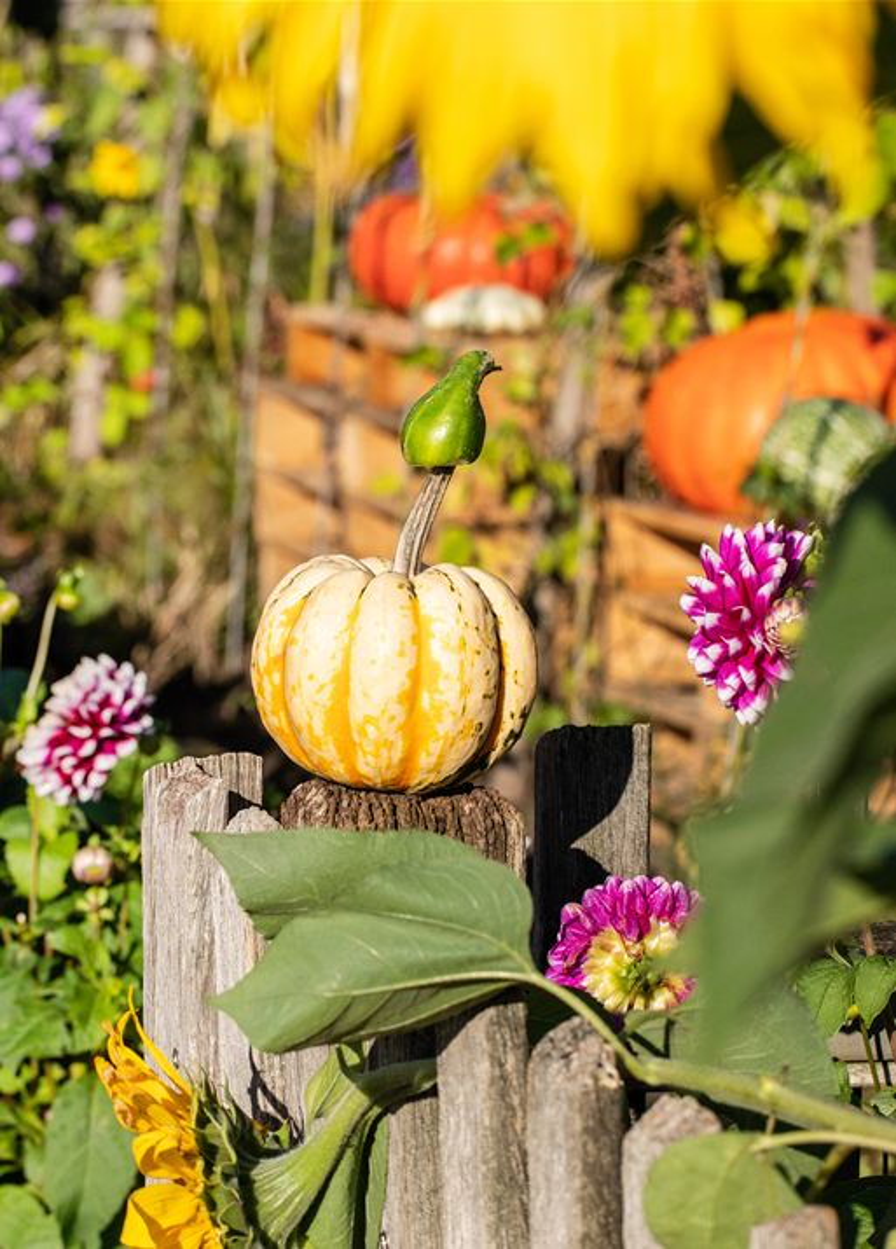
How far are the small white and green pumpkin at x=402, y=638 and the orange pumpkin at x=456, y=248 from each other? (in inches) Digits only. 49.7
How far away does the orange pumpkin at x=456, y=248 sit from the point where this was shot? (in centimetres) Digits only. 186.4
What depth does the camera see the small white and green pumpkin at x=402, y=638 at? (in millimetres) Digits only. 672
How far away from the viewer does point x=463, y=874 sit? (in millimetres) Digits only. 552
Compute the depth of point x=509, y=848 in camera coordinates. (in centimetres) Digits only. 68.8
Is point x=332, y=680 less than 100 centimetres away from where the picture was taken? yes
